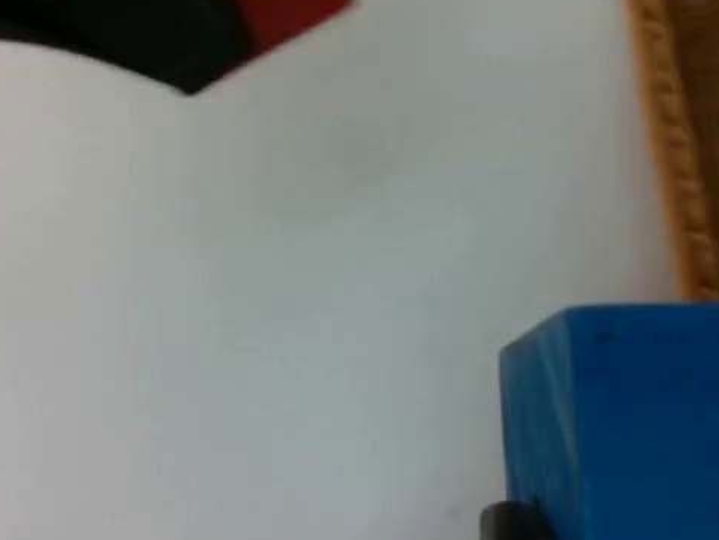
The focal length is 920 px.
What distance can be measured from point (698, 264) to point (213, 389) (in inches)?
7.65

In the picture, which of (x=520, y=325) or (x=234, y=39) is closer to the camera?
(x=234, y=39)

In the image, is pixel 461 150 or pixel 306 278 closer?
pixel 306 278

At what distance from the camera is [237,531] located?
1.146 ft

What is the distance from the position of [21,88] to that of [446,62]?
8.02 inches

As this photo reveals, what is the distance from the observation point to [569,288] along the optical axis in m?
0.391

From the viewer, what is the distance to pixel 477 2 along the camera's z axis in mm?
468

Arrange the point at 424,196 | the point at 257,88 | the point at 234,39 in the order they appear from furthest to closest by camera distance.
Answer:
the point at 257,88 → the point at 424,196 → the point at 234,39

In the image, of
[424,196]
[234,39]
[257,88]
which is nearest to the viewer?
[234,39]

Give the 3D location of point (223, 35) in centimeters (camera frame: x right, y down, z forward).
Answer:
(-2.9, -5.0, 20.2)

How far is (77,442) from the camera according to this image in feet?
1.212

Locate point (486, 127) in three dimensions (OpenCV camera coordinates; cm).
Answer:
(5.9, -6.6, 43.2)

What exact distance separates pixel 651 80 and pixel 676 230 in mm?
67

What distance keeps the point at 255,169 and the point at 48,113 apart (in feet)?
0.341

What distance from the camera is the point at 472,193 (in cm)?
41.5

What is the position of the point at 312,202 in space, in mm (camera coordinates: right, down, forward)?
(-21, -30, 417)

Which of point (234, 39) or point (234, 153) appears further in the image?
point (234, 153)

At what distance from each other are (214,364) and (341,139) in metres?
0.123

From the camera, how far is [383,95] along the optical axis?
1.454 feet

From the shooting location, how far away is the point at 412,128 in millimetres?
433

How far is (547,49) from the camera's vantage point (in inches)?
17.77

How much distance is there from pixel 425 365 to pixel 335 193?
93 mm

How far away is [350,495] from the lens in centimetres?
35.3
